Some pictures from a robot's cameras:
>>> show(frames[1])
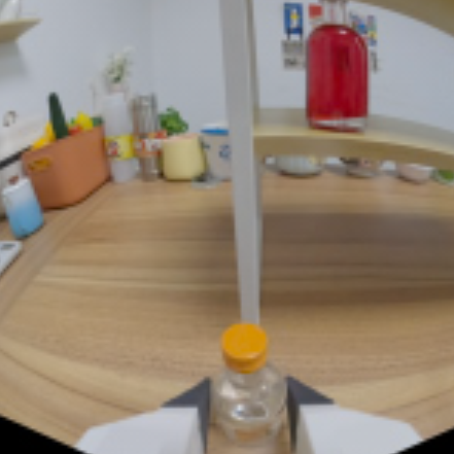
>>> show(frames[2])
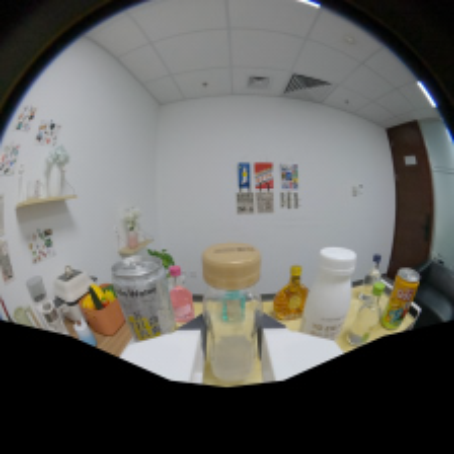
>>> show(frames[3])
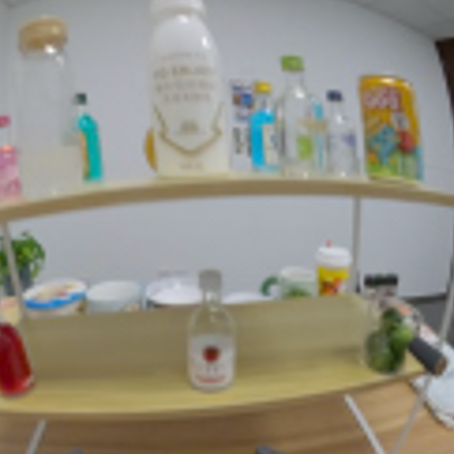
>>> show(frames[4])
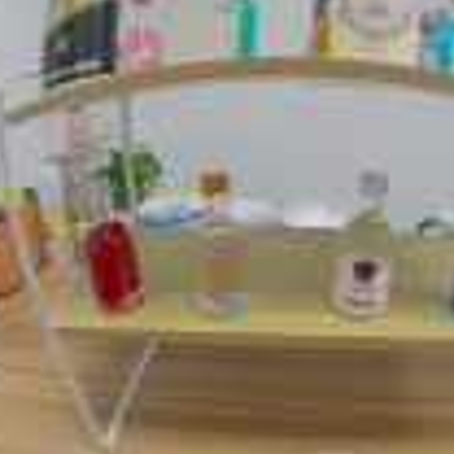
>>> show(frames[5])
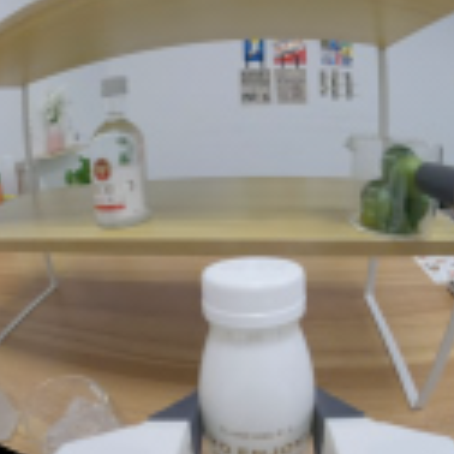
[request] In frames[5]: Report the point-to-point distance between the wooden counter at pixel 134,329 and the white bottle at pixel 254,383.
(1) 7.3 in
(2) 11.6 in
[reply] 2
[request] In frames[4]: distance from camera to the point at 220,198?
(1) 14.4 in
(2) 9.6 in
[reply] 2
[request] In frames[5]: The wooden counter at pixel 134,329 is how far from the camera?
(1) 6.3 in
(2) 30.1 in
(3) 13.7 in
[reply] 3
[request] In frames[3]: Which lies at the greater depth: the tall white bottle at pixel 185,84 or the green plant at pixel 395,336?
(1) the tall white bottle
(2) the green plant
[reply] 2
